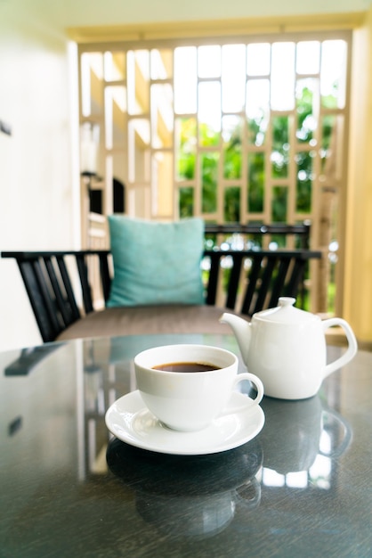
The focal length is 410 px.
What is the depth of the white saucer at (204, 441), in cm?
40.5
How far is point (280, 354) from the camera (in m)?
0.543
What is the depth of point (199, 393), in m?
0.390
